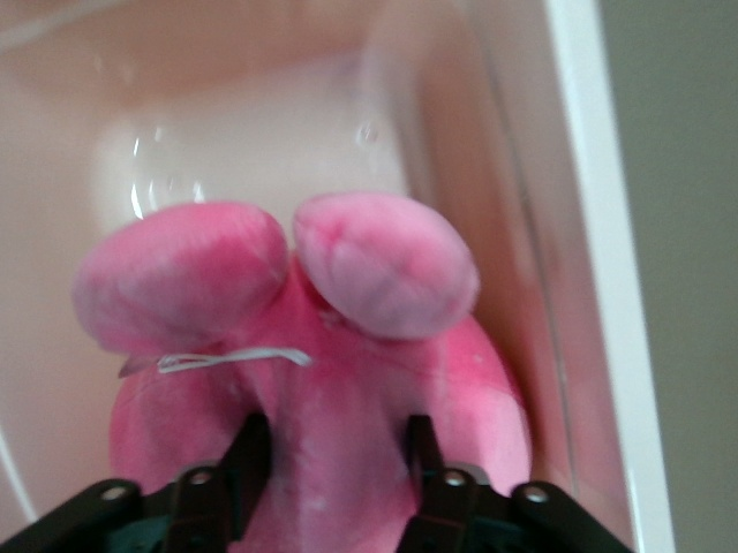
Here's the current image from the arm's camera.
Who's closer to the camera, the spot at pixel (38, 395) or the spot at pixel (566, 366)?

The spot at pixel (566, 366)

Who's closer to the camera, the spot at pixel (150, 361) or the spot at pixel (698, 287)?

The spot at pixel (150, 361)

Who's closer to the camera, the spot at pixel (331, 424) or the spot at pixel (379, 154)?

The spot at pixel (331, 424)

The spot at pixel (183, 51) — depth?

Around 0.229 metres

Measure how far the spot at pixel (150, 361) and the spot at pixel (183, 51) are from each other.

Around 0.166 metres

